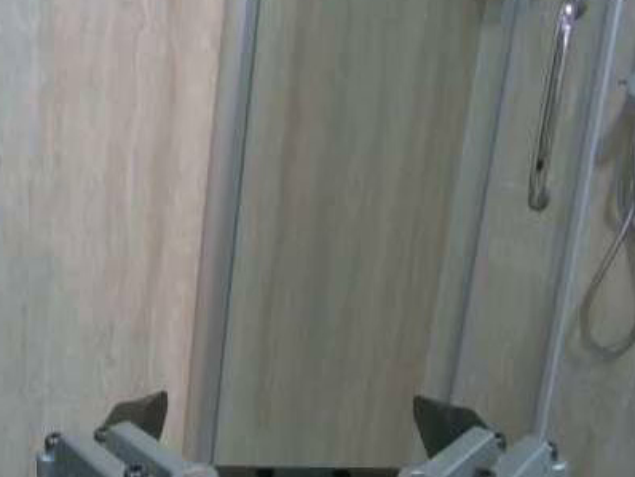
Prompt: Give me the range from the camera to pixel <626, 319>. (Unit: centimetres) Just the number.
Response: 117.1

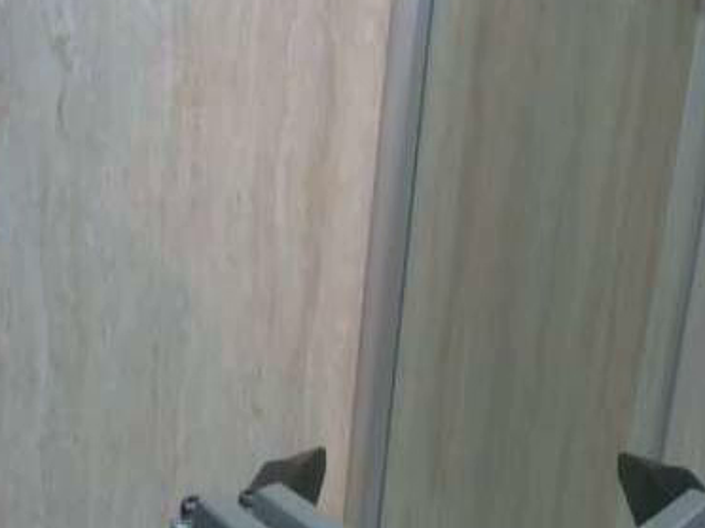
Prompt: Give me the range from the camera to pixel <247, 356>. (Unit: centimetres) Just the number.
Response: 77.4

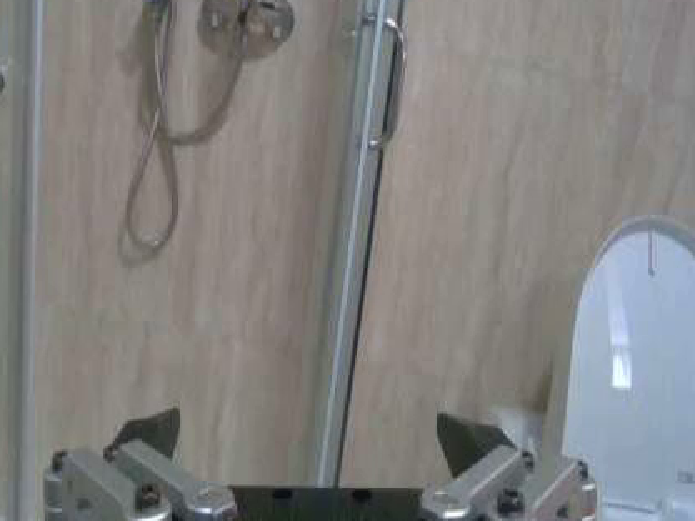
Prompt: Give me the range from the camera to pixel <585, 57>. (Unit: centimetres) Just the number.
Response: 133.0

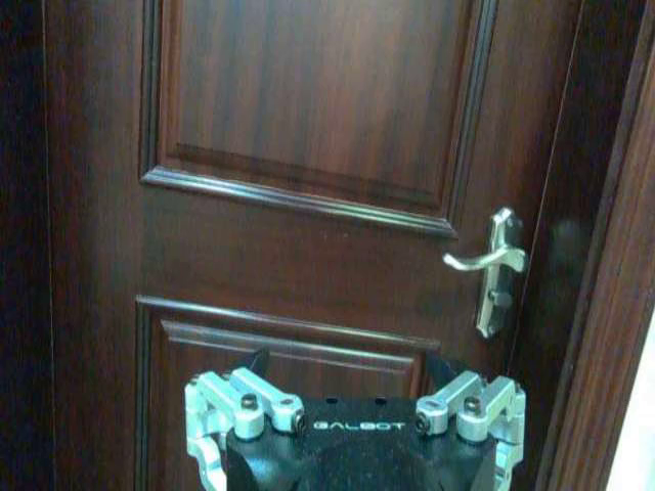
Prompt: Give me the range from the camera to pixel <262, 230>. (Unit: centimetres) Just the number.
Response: 48.8

